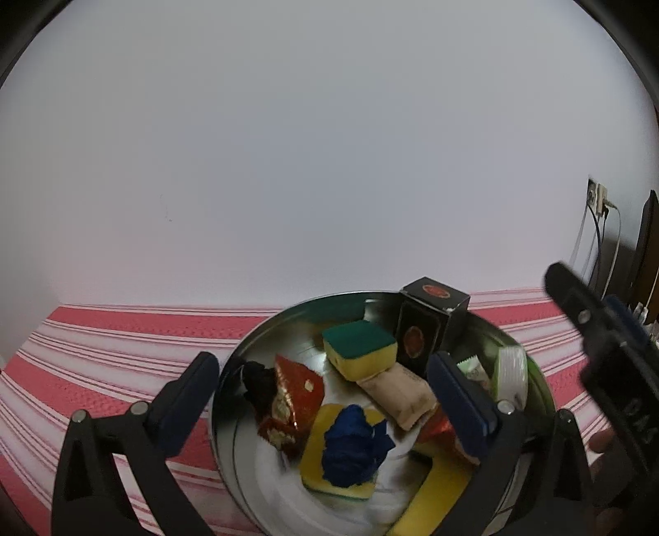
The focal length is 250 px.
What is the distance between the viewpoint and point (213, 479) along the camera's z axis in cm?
14.1

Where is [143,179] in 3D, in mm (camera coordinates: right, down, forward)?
(-255, -143, 266)

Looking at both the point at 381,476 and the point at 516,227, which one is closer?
the point at 381,476

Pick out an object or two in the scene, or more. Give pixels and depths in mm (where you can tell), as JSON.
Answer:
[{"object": "red snack bag", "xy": [298, 390]}, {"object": "sponge", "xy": [358, 351], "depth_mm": 224}, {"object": "desk", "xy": [123, 346], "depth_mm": 267}, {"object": "round bowl", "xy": [231, 396], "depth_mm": 175}, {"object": "black box", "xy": [433, 325], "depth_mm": 206}]

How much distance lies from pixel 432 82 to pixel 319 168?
210mm

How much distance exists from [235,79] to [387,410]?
40.4 centimetres

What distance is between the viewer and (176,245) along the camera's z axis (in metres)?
0.320

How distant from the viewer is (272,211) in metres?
0.317

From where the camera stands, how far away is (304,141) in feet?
0.913

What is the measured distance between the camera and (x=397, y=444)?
0.179m

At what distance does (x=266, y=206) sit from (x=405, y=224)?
196 mm

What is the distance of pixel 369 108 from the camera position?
262 millimetres

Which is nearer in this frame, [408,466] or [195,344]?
[408,466]

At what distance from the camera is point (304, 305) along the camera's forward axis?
10.51 inches

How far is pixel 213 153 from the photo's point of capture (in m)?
0.269

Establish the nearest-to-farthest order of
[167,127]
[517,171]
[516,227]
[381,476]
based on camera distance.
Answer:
[381,476], [167,127], [517,171], [516,227]

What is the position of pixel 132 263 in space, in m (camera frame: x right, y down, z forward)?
(-0.314, -0.027, 0.321)

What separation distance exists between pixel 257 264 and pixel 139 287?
8.68 inches
